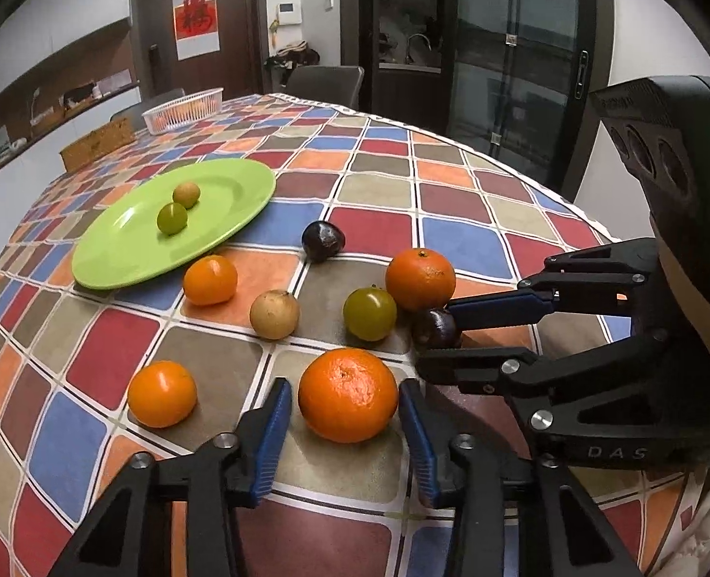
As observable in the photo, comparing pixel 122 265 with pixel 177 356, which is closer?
pixel 177 356

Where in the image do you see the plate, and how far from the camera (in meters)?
[232,219], 0.216 meters

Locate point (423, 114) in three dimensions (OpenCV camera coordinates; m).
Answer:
(0.584, -1.475, 2.147)

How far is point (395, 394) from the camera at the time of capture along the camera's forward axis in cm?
11.0

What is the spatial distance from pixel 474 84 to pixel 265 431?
1.511 meters

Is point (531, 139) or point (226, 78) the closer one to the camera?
point (531, 139)

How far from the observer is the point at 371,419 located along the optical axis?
0.100m

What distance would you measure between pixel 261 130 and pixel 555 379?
1.848ft

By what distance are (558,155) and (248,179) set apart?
46.80 inches

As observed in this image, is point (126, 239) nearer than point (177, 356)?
No

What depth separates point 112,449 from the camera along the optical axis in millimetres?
99

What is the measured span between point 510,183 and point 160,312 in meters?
0.395

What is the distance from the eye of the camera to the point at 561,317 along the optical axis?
0.172m

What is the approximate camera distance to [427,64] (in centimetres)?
229.7

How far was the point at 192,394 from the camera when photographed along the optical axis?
0.382ft

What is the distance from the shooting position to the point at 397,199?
27.1 cm

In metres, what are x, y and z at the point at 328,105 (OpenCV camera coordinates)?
(-0.060, -0.445, 0.620)

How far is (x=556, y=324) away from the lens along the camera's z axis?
167 mm
